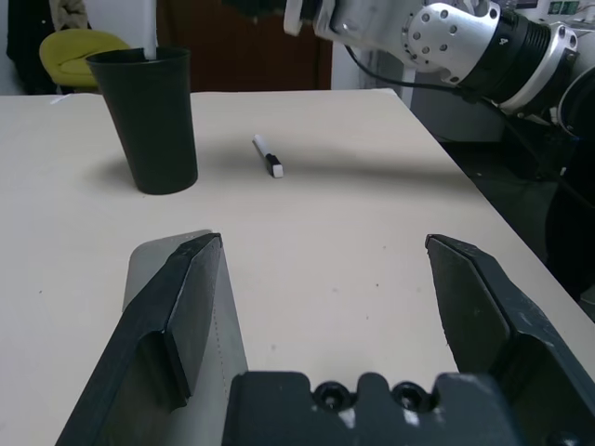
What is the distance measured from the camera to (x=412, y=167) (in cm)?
38.1

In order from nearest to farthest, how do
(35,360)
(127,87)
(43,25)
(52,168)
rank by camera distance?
(35,360) → (127,87) → (52,168) → (43,25)

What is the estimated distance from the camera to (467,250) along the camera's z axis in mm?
105

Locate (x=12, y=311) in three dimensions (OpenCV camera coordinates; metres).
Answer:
(-0.173, 0.054, 0.219)

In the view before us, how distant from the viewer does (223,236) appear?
0.284 metres

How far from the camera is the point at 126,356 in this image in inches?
2.75

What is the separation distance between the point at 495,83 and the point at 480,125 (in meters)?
2.325

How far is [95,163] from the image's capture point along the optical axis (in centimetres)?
40.2

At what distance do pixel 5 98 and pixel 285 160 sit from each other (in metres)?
0.569

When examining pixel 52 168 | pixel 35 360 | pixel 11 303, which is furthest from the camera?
pixel 52 168

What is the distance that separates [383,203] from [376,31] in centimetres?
13.6

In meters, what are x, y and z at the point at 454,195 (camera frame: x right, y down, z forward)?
(0.141, -0.025, 0.331)

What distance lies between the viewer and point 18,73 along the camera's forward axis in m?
1.815

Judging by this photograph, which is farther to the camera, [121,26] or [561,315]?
[121,26]

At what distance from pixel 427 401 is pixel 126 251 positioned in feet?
0.834

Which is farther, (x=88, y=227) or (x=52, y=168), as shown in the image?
(x=52, y=168)

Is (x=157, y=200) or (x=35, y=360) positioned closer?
(x=35, y=360)

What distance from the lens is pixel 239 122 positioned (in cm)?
51.6

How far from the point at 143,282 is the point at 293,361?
9.2cm

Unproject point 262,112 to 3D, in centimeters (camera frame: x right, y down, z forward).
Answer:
(-5.3, -16.6, 55.3)

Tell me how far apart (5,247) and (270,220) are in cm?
20.1

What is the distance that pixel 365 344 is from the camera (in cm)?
19.7

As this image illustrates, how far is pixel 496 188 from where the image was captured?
6.566ft
